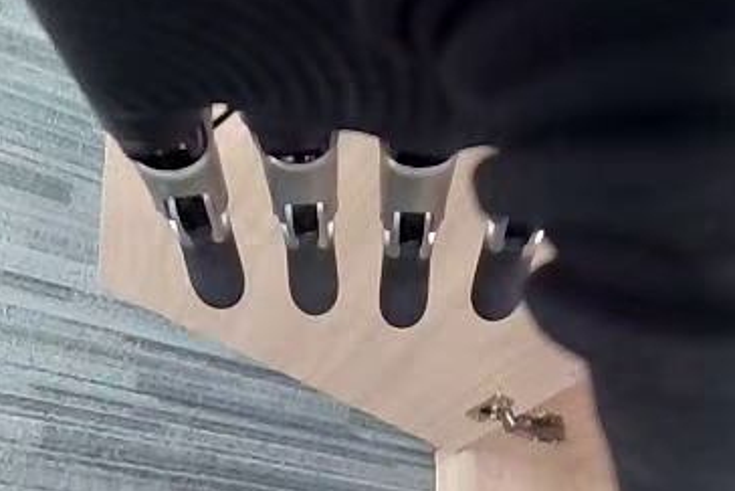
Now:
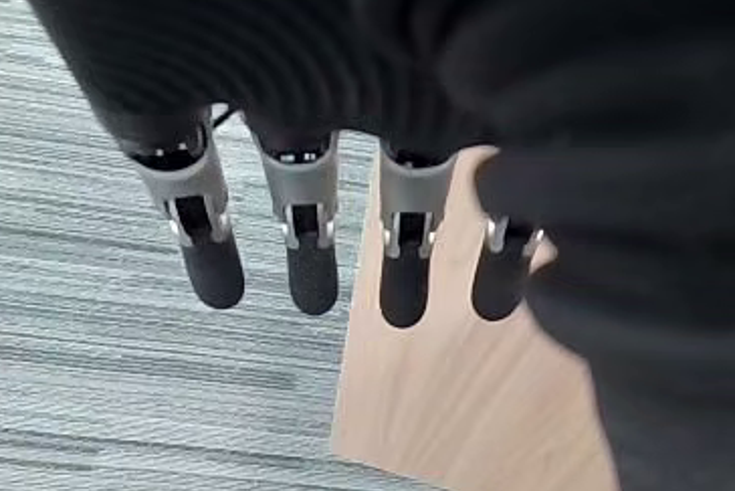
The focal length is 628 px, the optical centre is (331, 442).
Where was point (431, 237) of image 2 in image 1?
on the gripper
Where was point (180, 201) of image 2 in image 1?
on the gripper
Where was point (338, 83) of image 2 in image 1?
on the gripper
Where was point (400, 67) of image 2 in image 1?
on the gripper
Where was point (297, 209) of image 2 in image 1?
on the gripper
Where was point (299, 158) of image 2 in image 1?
on the gripper
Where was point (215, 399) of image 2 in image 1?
out of view
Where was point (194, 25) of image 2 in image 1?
on the gripper
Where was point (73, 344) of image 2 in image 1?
out of view
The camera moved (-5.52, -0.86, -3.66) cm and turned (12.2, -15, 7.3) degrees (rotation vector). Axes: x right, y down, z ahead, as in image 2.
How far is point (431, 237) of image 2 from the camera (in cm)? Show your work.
In image 1: it moves with the camera, so can't triangulate
Estimated depth: about 16.3 cm
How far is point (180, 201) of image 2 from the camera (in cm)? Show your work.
In image 1: it moves with the camera, so can't triangulate
Estimated depth: about 13.5 cm
